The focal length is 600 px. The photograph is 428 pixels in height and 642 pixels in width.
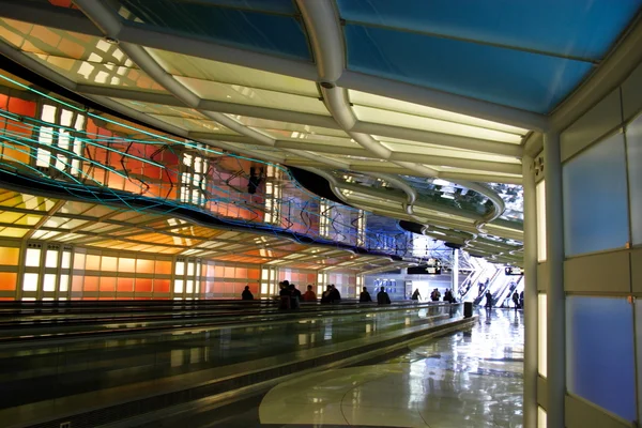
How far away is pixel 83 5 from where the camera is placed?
16.7ft

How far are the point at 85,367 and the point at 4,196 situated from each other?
42.5 feet

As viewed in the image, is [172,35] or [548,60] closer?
[548,60]

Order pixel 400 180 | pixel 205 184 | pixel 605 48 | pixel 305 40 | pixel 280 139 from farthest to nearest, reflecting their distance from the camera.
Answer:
pixel 205 184
pixel 400 180
pixel 280 139
pixel 305 40
pixel 605 48

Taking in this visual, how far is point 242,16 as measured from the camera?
193 inches

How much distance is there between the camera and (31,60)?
809 cm

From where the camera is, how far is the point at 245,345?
11758mm

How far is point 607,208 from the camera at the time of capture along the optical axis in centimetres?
449

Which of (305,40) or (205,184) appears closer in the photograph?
(305,40)

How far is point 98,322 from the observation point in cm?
880

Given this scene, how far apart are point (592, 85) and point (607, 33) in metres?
0.72

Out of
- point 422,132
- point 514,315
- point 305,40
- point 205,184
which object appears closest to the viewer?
point 305,40

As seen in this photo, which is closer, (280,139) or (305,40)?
(305,40)

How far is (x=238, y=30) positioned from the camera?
5.24m

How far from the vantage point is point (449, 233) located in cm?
3086

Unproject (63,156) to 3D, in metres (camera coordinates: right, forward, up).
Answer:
(-8.84, 20.69, 1.97)

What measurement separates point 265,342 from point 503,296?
64.0m

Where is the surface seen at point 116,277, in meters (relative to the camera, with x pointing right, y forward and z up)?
(-9.67, 28.44, -3.01)

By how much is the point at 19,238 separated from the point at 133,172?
5.09m

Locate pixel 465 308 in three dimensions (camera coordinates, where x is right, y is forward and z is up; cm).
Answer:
(839, 3484, -548)

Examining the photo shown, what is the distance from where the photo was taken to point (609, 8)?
3.50 metres

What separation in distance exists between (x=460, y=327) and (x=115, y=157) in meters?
17.5

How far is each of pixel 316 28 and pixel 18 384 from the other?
542 centimetres
